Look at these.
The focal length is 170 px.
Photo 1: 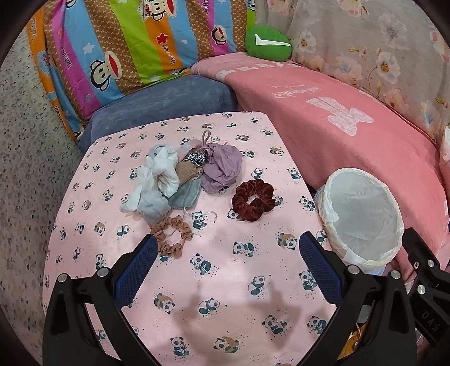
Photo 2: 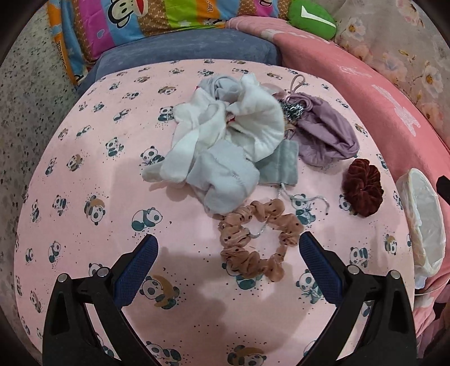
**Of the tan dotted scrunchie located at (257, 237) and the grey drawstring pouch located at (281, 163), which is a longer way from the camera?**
The grey drawstring pouch is further away.

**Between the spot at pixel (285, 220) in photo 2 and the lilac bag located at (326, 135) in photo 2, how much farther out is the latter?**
26mm.

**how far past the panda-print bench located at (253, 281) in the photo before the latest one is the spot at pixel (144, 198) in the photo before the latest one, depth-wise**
Around 51mm, I think.

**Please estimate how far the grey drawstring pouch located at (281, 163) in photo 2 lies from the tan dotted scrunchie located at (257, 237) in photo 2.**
83mm or so.

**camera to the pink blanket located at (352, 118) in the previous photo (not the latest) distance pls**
Roughly 464mm from the viewpoint.

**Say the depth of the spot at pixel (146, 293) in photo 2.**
The depth is 118mm.

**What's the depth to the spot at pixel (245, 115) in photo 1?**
Approximately 535mm.

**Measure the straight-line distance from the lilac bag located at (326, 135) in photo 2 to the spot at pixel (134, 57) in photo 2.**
I'd say 553mm.

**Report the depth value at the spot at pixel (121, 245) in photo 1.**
It's 271mm away.

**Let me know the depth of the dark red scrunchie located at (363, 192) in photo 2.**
About 163mm from the camera.

